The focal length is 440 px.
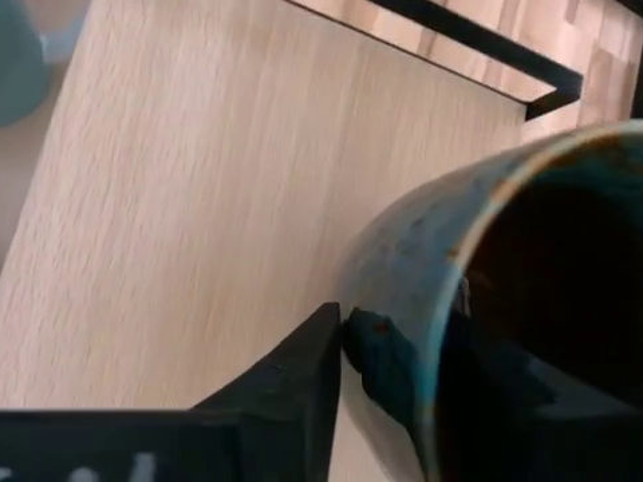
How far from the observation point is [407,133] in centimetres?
19.7

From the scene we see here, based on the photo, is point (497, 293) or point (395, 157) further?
point (395, 157)

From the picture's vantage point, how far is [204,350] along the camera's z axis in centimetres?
16.8

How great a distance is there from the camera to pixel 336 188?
186mm

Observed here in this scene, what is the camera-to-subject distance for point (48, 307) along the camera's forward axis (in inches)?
6.07

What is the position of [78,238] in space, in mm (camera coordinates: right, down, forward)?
(-85, -1, 158)

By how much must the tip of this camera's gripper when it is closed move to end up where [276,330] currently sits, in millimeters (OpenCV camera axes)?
(-35, 16, 68)

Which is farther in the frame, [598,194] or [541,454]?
[598,194]

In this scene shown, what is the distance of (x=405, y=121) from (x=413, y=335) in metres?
0.14

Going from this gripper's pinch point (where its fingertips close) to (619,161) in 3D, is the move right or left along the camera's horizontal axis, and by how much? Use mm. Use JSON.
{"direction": "right", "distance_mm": 53}

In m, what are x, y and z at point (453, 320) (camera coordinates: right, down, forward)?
(0.028, 0.017, 0.092)

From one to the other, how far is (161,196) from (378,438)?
4.68 inches

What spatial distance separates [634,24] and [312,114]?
46.5cm

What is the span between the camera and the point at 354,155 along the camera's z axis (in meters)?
0.19

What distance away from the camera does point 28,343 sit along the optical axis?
15.2 cm

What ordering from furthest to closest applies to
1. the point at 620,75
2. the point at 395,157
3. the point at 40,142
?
1. the point at 620,75
2. the point at 40,142
3. the point at 395,157

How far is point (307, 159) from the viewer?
18.3 centimetres

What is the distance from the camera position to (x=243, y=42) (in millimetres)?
178

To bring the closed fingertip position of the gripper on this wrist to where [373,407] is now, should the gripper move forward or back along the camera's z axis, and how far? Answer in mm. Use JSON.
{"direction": "back", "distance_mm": 19}

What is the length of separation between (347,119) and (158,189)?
0.271 ft

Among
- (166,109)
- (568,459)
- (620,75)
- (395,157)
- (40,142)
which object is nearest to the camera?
(568,459)

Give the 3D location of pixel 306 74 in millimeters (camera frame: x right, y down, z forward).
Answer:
(-6, -70, 185)

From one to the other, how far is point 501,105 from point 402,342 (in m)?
0.18

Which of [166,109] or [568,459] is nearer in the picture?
[568,459]

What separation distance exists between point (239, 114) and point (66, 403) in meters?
0.12

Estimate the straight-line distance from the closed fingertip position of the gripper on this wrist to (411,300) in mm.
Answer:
31

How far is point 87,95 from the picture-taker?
161 millimetres
